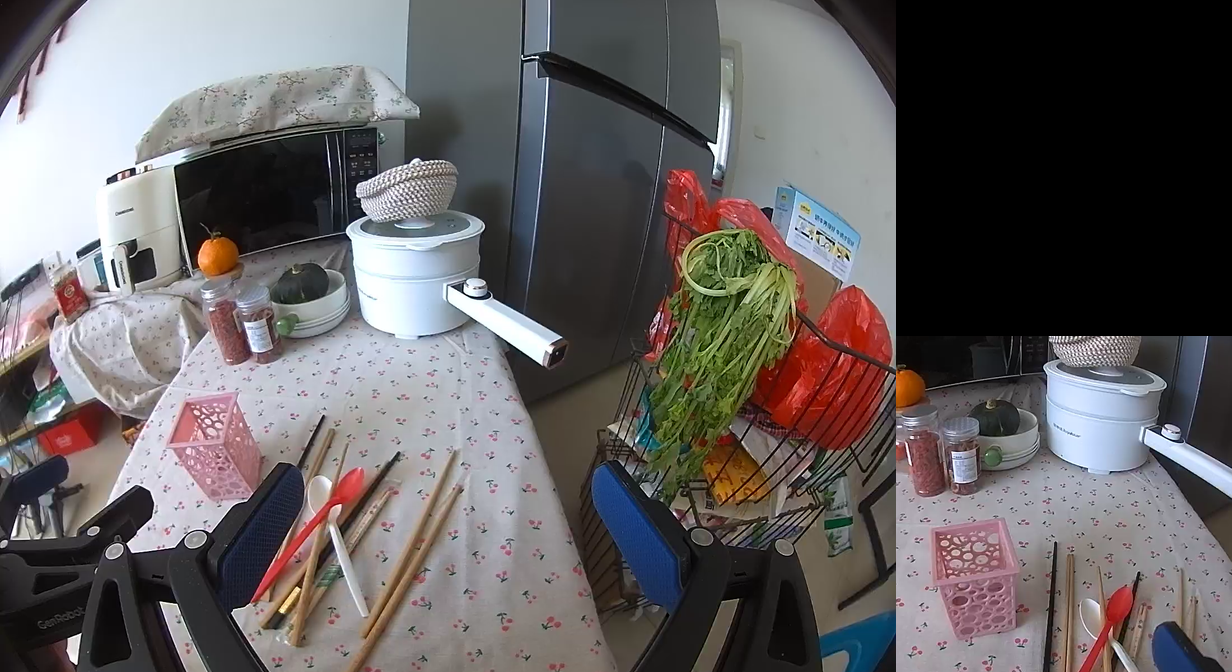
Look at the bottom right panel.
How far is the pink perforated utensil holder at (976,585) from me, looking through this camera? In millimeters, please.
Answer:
269 mm.
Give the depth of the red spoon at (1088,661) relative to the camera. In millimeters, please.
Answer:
285 mm.
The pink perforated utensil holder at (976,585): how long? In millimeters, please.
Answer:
119 mm.
